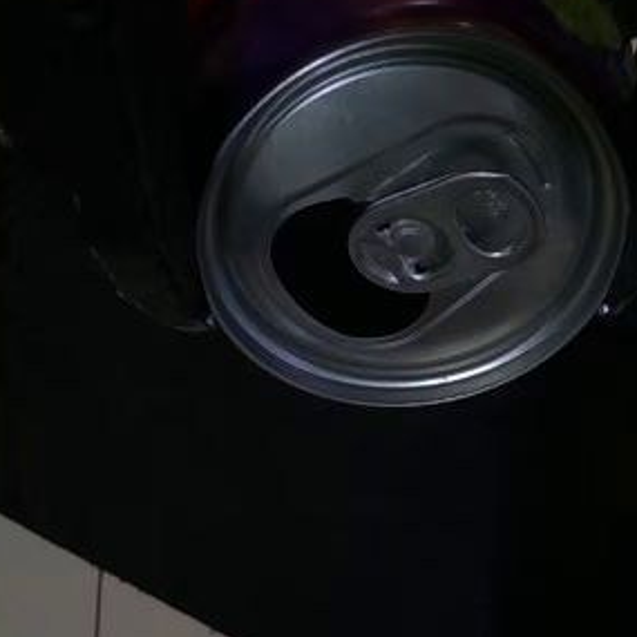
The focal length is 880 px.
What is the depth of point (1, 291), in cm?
65.7
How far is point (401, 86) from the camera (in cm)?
7.5
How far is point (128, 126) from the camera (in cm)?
6.5
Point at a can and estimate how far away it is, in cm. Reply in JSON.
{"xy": [416, 63], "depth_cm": 7.4}
